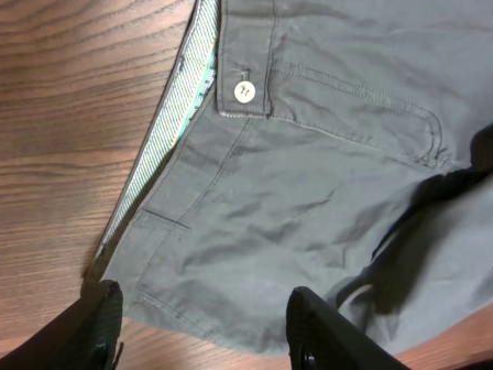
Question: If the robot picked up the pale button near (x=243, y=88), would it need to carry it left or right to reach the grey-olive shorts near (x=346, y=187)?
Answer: right

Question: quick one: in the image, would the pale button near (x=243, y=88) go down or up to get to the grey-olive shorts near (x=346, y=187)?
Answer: down

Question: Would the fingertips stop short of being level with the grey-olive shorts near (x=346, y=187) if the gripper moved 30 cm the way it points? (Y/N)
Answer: N.

